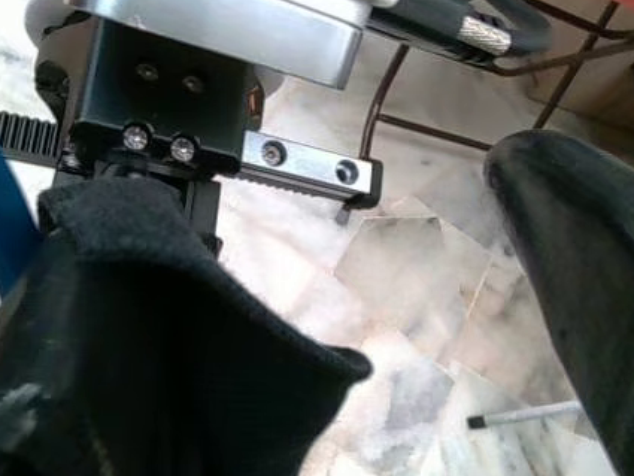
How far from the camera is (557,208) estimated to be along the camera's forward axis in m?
0.081

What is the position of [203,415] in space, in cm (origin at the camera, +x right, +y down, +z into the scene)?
(-1.7, 2.6, 8.9)

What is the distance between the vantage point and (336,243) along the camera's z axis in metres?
1.082

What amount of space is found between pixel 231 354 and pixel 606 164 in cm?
5.6

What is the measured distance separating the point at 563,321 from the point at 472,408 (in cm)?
102.8

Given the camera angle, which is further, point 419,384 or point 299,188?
point 419,384

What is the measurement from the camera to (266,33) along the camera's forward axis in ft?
0.305

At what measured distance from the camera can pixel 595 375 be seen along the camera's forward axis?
75 millimetres

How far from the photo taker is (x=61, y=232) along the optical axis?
0.246 feet

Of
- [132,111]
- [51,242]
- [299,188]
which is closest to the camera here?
[51,242]

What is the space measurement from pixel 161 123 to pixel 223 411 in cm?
6.2

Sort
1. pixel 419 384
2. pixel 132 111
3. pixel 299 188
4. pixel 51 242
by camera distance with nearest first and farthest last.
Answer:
pixel 51 242, pixel 132 111, pixel 299 188, pixel 419 384

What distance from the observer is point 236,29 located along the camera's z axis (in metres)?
0.090

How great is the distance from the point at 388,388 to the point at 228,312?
0.963 meters

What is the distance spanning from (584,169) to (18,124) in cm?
11.6

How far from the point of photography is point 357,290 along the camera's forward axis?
41.54 inches

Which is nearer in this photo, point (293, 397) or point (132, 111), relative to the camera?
point (293, 397)

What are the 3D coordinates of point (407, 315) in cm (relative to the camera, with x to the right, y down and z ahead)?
(16.1, 13.7, 107.3)

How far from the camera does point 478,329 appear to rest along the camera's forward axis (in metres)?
1.118

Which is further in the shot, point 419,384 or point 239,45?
point 419,384

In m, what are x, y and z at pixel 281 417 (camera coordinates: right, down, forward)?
(-0.005, 0.027, 0.089)

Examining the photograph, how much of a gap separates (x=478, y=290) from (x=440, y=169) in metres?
0.270

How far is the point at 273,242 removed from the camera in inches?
40.71
